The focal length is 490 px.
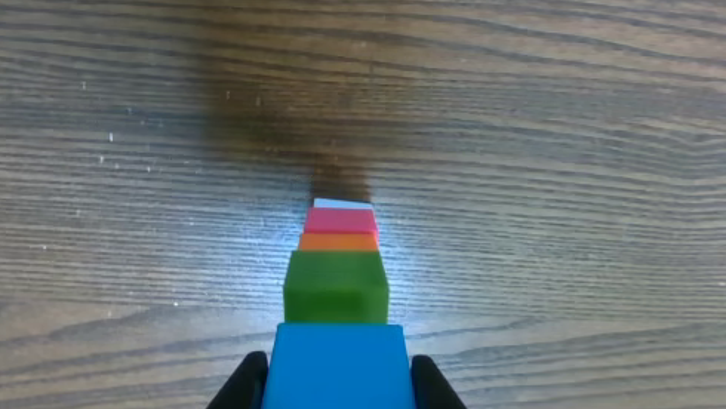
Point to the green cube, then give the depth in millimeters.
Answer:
(335,288), 123 millimeters

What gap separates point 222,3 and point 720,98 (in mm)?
214

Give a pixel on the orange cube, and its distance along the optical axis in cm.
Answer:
(338,240), 15.7 cm

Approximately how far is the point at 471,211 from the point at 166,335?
156 mm

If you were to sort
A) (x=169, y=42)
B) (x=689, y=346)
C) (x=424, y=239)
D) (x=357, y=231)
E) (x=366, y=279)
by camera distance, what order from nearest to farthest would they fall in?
(x=366, y=279) < (x=357, y=231) < (x=169, y=42) < (x=424, y=239) < (x=689, y=346)

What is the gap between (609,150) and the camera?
0.724 ft

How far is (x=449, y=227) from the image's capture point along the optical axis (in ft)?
0.73

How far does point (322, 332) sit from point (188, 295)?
0.478 feet

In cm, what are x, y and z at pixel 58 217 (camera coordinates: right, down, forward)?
(-13.7, 0.6, 21.0)

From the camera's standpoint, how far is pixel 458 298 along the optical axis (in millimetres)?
233

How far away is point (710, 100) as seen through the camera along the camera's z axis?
21.9 centimetres

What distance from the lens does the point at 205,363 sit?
0.23 m

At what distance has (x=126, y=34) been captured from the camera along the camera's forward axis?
196 mm

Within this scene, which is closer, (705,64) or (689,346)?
(705,64)

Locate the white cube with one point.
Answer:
[341,203]

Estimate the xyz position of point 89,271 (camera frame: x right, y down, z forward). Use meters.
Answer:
(-0.127, 0.031, 0.217)

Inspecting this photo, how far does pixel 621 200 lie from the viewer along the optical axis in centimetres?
22.7

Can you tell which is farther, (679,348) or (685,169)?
(679,348)

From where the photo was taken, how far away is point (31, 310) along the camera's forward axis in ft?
0.72

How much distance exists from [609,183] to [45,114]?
0.814 ft
